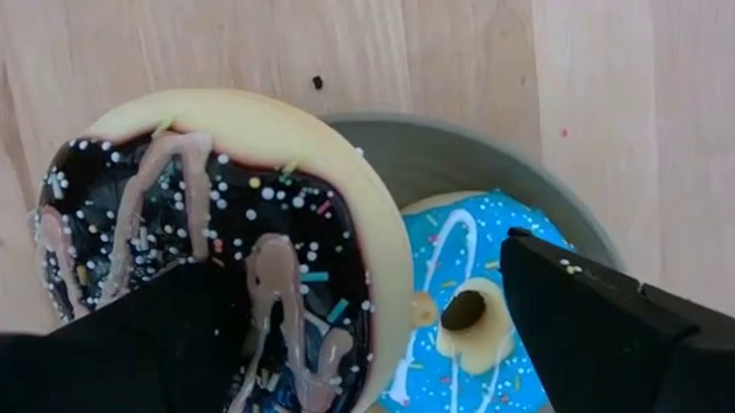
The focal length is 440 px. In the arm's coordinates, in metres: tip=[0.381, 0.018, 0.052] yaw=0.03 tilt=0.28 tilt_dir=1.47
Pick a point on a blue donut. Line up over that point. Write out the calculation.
Blue donut: at (458, 224)
Spot straight below the gripper: (378, 244)
Error right in the image: about 0.026 m
Error up in the image: about 0.001 m
Image right, in the arm's axes = (cos(yaw), sin(yaw)) = (cos(0.03), sin(0.03)) = (1.000, 0.030)
Image up, in the arm's axes = (-sin(yaw), cos(yaw)) = (-0.030, 1.000)
Move = error right * image right + error up * image up = 0.026 * (1.000, 0.030) + 0.001 * (-0.030, 1.000) = (0.026, 0.002) m
Target = tip + move = (0.381, 0.018) + (0.026, 0.002) = (0.407, 0.020) m
Distance to move = sqrt(0.026^2 + 0.002^2) = 0.026 m
Lined up before moving (within 0.02 m)? 0.026 >= 0.02, so no
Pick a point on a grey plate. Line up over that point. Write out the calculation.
Grey plate: at (431, 158)
Spot straight below the gripper: (378, 244)
Error right in the image: about 0.024 m
Error up in the image: about 0.019 m
Image right, in the arm's axes = (cos(yaw), sin(yaw)) = (cos(0.03), sin(0.03)) = (1.000, 0.030)
Image up, in the arm's axes = (-sin(yaw), cos(yaw)) = (-0.030, 1.000)
Move = error right * image right + error up * image up = 0.024 * (1.000, 0.030) + 0.019 * (-0.030, 1.000) = (0.023, 0.020) m
Target = tip + move = (0.381, 0.018) + (0.023, 0.020) = (0.404, 0.038) m
Distance to move = sqrt(0.023^2 + 0.020^2) = 0.030 m
Lined up before moving (within 0.02 m)? 0.030 >= 0.02, so no
